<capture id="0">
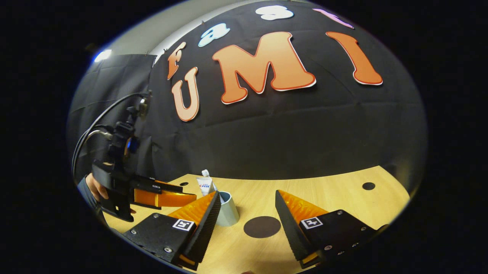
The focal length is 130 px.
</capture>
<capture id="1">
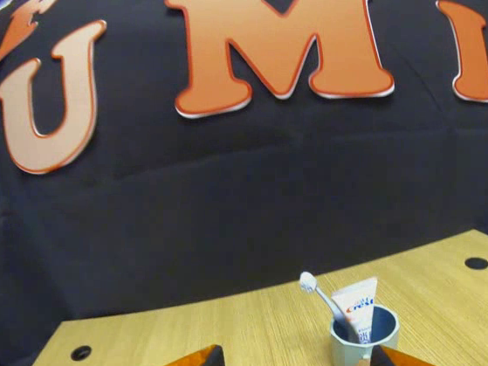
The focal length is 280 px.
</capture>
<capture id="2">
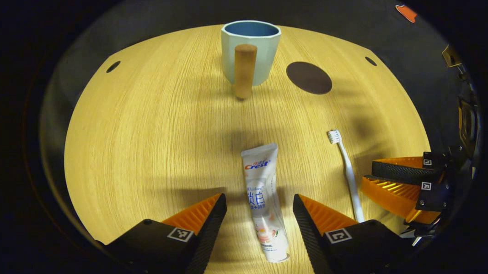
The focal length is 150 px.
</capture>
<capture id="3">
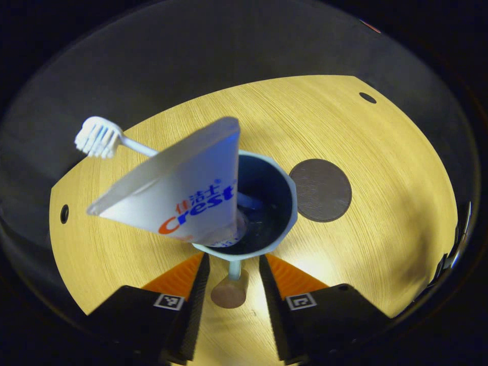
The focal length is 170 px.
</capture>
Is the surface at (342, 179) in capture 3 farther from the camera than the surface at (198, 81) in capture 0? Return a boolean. false
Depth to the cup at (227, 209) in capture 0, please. approx. 229mm
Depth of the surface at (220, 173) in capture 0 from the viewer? approx. 596mm
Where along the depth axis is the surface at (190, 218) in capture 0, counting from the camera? approx. 79mm
